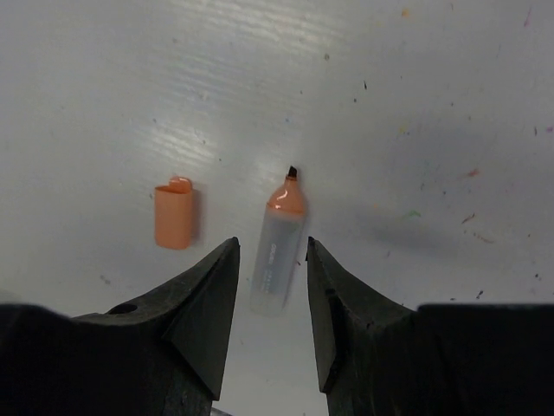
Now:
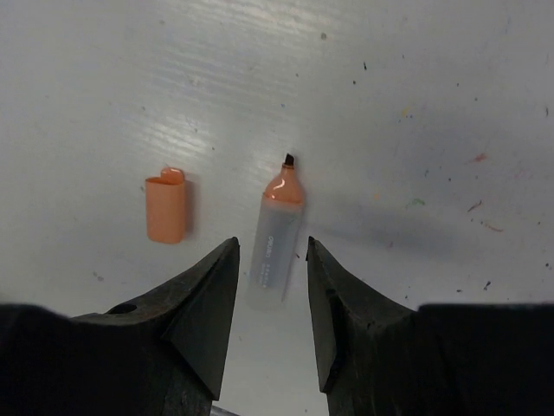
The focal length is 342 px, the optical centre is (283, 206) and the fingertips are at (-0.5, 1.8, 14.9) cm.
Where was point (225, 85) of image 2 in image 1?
[233, 100]
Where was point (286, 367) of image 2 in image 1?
[287, 371]
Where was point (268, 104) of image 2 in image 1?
[273, 119]
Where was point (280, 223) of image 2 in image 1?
[282, 232]
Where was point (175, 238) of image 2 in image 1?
[181, 244]
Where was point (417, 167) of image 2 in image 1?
[414, 181]
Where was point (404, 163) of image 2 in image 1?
[401, 177]
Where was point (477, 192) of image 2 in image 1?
[470, 205]
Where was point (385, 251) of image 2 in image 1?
[383, 260]
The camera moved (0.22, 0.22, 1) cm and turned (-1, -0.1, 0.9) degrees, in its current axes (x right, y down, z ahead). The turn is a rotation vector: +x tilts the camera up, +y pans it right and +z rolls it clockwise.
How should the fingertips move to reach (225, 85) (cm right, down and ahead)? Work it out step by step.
Match in image 1: (233, 100)
Lens distortion: small
With the camera's turn undone = (233, 100) rotated by (1, 0.1, -0.9) degrees = (232, 94)
Disparity in y = 94 - 85 = 9 px, too small to triangulate
Estimated depth: about 18.9 cm
Right of the camera = (x - centre x) * depth / focal length = (225 - 283) * 18.9 / 342 = -3.2 cm
Down from the camera = (y - centre y) * depth / focal length = (85 - 206) * 18.9 / 342 = -6.7 cm
Offset = (right, down, depth) - fingertips = (-3.2, -6.7, 18.9) - (-0.5, 1.8, 14.9) = (-2.7, -8.5, 4.0) cm
Is that point where the fingertips would close? no
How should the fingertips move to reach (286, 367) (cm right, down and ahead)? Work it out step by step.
Match in image 1: (287, 371)
Lens distortion: small
With the camera's turn undone = (287, 371) rotated by (1, 0.1, -0.9) degrees = (290, 364)
Disparity in x = 290 - 286 = 4 px, too small to triangulate
Estimated depth: about 25.0 cm
Right of the camera = (x - centre x) * depth / focal length = (286 - 283) * 25.0 / 342 = 0.2 cm
Down from the camera = (y - centre y) * depth / focal length = (367 - 206) * 25.0 / 342 = 11.8 cm
Offset = (right, down, depth) - fingertips = (0.2, 11.8, 25.0) - (-0.5, 1.8, 14.9) = (0.7, 10.0, 10.1) cm
Is that point where the fingertips would close? no
